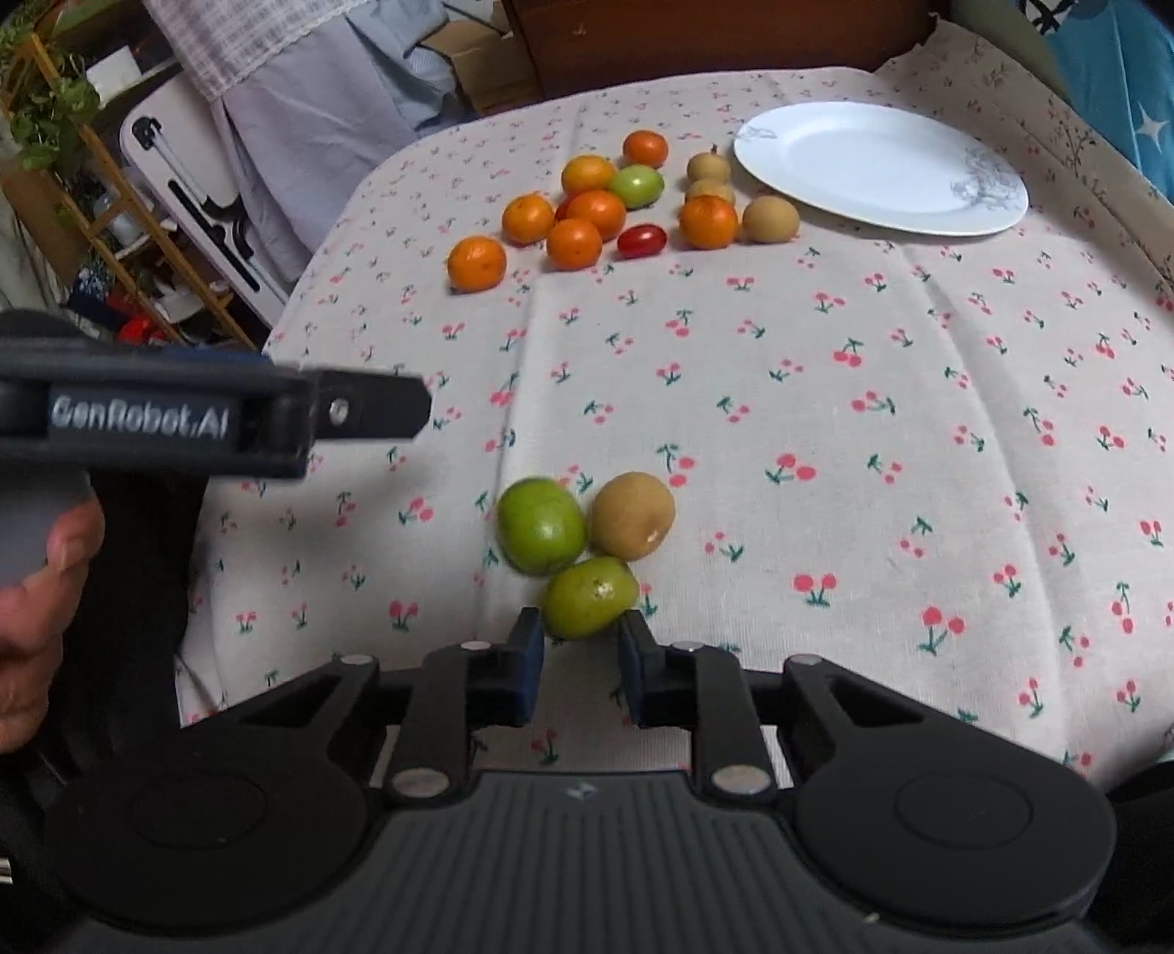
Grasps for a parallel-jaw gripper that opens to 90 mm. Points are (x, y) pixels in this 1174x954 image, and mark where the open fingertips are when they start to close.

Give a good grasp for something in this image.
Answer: [[440, 301], [523, 249]]

